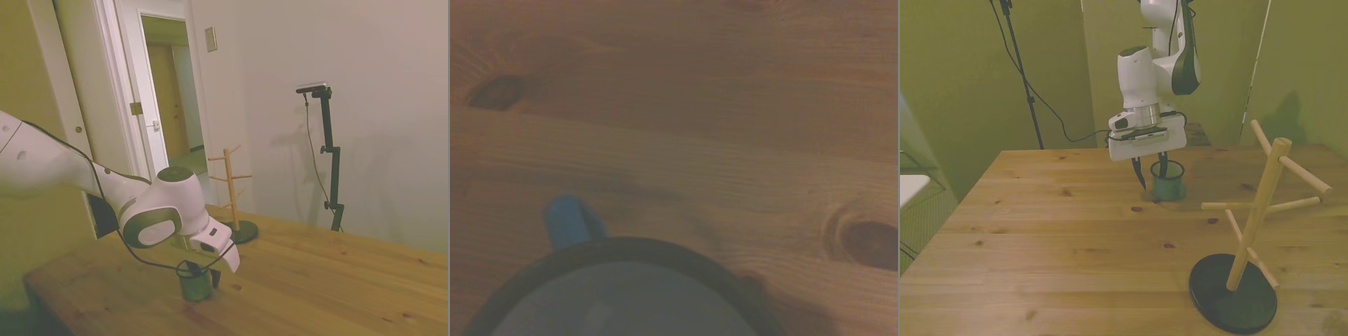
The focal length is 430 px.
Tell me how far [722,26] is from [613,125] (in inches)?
3.03

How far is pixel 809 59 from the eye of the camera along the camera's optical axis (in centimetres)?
21.5

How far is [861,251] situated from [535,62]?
18.3cm

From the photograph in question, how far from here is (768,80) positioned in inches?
8.40

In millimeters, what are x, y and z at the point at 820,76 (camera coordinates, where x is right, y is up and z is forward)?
(72, 46, 212)

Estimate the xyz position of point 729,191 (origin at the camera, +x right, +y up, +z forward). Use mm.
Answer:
(26, -10, 198)

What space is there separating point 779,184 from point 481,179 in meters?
0.142

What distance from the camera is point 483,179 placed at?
210 millimetres

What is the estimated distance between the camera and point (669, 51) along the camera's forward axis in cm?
22.3

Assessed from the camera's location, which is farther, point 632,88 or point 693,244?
point 632,88

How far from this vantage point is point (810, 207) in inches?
7.58

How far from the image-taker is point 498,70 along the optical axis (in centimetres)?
22.8

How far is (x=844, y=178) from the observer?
0.641ft

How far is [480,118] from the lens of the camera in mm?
221

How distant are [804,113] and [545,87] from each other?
13.0cm

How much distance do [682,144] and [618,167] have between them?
3.2 centimetres

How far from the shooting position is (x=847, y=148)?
199 mm

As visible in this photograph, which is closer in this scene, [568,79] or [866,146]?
[866,146]

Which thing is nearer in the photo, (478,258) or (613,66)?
(478,258)

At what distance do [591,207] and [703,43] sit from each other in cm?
10.1

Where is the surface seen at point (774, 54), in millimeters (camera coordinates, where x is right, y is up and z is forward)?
(51, 58, 217)
